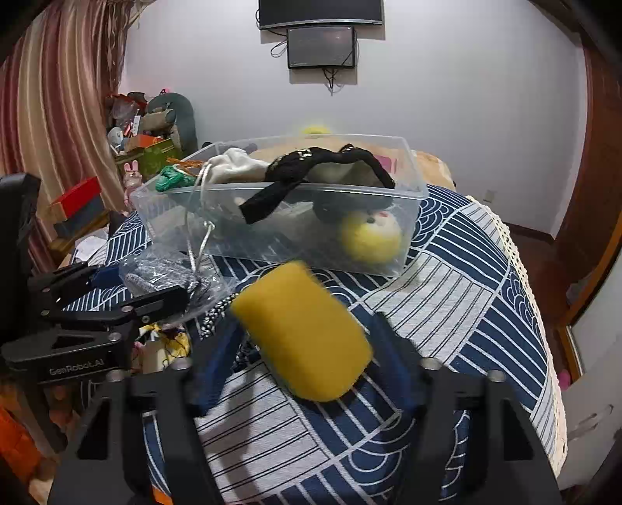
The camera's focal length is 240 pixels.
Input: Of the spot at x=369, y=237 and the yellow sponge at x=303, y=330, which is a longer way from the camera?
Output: spot at x=369, y=237
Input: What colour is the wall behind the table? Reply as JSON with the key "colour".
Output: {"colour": "white"}
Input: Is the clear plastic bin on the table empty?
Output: No, it has things in it.
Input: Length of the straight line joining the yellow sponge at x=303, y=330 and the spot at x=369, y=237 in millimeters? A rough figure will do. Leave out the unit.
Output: 81
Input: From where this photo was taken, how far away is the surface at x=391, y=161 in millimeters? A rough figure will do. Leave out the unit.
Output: 252
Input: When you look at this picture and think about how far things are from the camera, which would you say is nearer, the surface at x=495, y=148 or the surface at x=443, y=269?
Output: surface at x=443, y=269
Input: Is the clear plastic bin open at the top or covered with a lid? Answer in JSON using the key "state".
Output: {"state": "open"}
